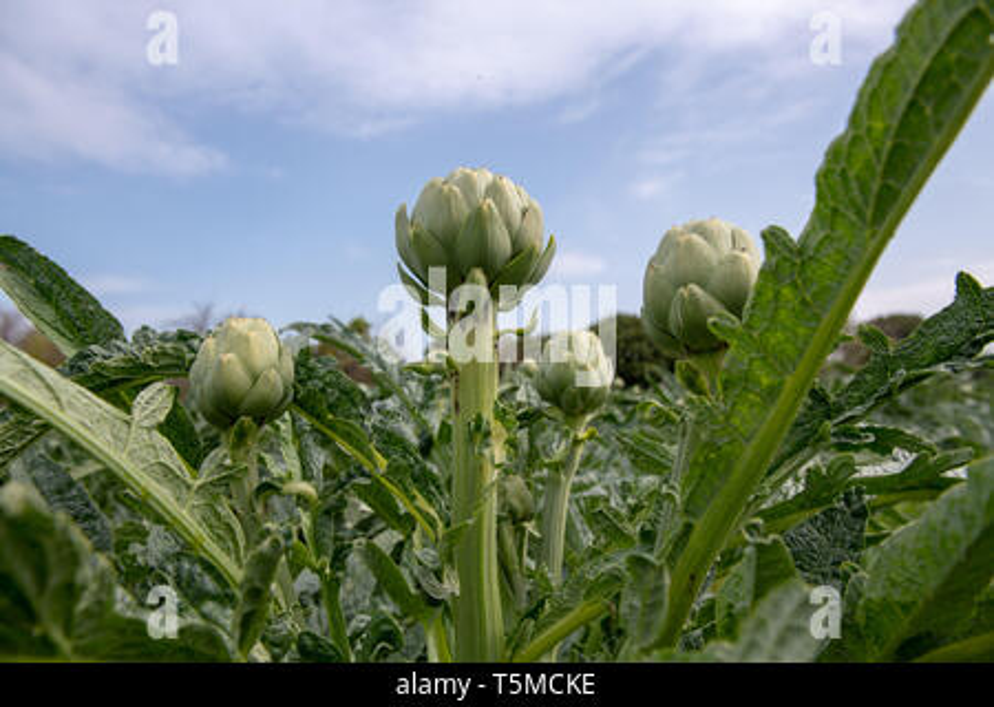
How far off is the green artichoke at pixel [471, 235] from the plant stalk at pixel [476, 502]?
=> 6.7 in
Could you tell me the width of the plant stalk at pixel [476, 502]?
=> 1.0 in
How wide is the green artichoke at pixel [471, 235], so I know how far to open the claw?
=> 3.7 in
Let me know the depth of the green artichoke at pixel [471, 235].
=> 27.0 in
